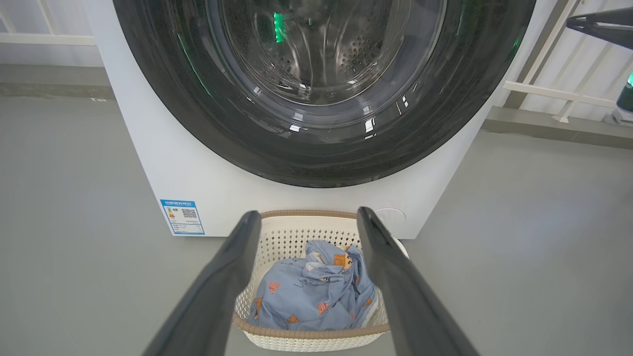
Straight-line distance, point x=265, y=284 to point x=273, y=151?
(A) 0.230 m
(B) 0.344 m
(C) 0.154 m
(A)
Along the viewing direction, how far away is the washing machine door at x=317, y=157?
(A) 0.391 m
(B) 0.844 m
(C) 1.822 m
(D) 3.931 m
(A)
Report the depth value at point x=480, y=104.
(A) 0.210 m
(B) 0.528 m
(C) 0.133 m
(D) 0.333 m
(D)
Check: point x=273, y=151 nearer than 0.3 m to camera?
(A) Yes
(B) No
(B)
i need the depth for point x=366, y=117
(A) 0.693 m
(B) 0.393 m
(B)
